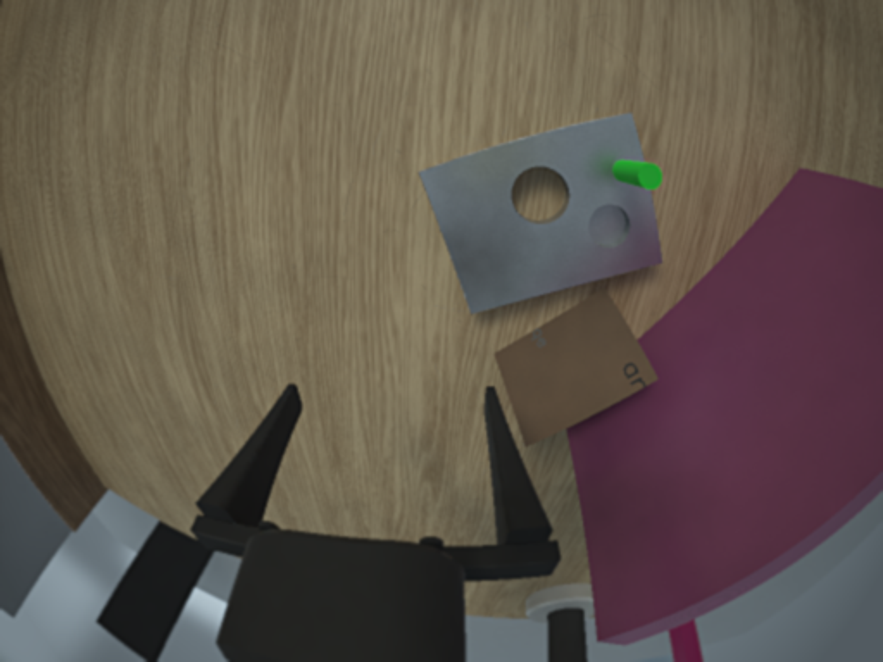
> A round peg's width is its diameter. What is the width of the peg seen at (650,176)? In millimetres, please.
10
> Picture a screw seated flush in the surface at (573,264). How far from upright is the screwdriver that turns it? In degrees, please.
0
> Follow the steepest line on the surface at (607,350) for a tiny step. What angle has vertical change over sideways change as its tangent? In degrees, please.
59
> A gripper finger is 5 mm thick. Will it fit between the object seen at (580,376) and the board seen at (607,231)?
Yes
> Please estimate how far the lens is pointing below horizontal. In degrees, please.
61
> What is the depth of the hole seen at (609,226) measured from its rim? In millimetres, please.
6
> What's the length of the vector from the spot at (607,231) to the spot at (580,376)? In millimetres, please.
65
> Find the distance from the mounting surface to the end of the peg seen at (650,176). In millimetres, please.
29
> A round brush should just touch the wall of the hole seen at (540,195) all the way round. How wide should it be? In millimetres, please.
24
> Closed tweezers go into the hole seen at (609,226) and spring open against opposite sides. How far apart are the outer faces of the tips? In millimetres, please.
19
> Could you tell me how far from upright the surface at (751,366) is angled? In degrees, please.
0
